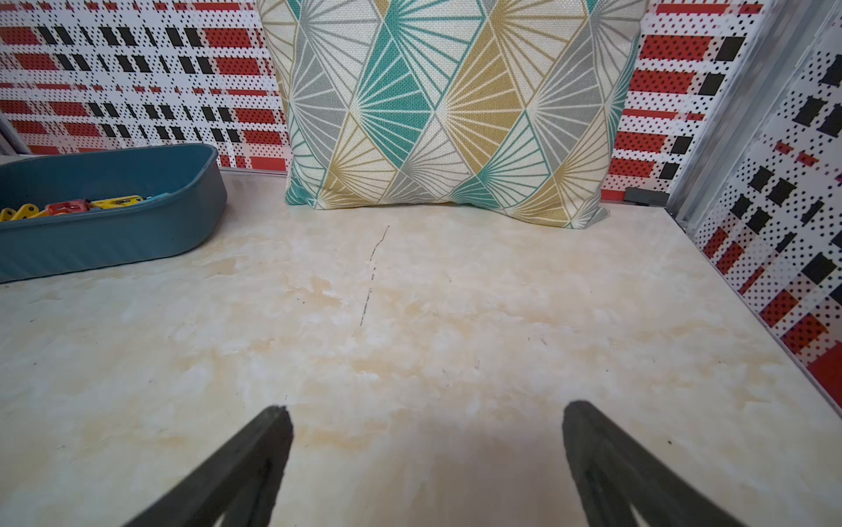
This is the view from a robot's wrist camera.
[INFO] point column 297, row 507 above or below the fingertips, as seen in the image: below
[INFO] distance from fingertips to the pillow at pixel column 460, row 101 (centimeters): 25
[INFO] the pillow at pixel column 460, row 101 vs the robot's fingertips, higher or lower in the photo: higher
